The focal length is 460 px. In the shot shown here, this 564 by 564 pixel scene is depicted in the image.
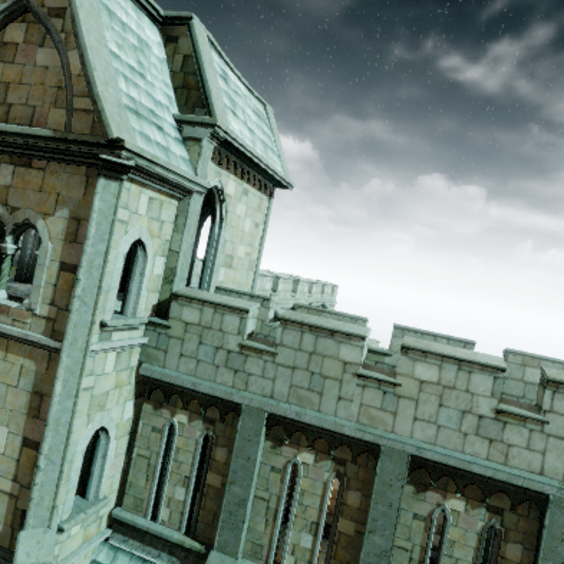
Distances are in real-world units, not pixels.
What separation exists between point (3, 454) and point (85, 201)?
5502mm

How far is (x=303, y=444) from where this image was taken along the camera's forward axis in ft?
34.5

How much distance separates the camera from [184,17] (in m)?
12.0

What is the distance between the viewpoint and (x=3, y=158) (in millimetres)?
10266

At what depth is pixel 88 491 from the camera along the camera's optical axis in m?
11.2

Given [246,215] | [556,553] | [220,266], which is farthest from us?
[246,215]

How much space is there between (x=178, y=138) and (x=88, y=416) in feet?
22.8

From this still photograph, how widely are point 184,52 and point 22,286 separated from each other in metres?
9.22

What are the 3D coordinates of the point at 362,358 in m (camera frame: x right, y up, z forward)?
(1.76, -1.63, 10.00)

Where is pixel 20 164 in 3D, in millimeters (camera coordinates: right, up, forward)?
(-5700, 2596, 10104)

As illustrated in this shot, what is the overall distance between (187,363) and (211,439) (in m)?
1.88

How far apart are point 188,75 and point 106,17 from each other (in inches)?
101

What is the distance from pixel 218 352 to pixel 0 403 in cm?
462

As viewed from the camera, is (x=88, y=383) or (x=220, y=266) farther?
(x=220, y=266)

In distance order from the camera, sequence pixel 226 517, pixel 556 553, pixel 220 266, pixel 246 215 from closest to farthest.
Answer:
1. pixel 556 553
2. pixel 226 517
3. pixel 220 266
4. pixel 246 215

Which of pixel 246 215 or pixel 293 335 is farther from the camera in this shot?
pixel 246 215

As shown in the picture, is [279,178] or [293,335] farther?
[279,178]

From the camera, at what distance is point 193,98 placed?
1212 centimetres

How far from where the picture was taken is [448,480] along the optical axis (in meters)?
9.56

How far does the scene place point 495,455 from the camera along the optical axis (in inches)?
359

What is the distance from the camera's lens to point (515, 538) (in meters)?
9.15

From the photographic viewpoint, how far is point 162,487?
11540 mm

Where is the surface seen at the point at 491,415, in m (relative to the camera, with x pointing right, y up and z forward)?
(4.18, -2.63, 9.15)
